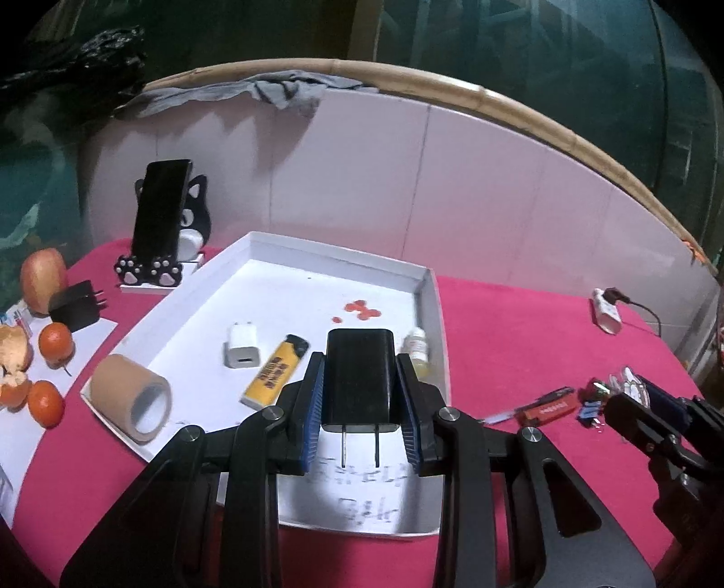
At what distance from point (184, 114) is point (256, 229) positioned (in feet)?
0.699

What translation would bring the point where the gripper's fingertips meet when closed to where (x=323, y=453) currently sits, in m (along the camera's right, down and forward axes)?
(-0.023, 0.073, 0.037)

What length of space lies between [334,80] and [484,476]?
401mm

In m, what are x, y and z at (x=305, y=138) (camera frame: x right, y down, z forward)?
(-0.067, -0.200, 0.310)

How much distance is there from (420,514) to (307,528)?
0.069m

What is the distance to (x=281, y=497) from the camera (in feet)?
0.442

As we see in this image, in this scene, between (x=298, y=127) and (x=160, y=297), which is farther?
(x=298, y=127)

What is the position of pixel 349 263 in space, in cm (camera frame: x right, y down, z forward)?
(-1.2, -4.1, 35.6)

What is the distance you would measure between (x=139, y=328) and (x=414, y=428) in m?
0.225

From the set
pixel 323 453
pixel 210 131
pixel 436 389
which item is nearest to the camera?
pixel 436 389

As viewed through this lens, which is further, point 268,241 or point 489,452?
point 268,241

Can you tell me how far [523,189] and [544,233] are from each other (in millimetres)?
90

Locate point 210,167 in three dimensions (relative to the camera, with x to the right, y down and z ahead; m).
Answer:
(-0.206, -0.179, 0.319)

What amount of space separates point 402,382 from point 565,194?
45.1 cm

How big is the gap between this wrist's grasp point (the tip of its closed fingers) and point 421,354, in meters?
0.124

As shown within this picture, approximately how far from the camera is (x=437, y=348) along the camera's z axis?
0.231 meters

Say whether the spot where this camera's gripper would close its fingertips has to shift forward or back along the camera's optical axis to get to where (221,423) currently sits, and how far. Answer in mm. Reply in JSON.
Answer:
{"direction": "forward", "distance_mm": 40}

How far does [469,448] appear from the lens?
2.43 inches

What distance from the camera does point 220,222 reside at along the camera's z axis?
14.27 inches

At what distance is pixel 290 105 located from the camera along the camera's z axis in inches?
10.47

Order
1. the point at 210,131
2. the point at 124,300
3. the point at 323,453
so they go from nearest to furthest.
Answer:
the point at 323,453, the point at 124,300, the point at 210,131

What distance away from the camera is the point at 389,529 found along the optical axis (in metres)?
0.126

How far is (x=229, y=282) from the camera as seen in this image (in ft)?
1.042

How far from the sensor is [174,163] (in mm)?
272

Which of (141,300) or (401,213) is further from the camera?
(401,213)

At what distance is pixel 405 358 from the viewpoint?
109 mm

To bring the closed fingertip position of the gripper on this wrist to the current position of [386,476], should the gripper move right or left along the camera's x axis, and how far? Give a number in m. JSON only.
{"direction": "right", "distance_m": 0.019}
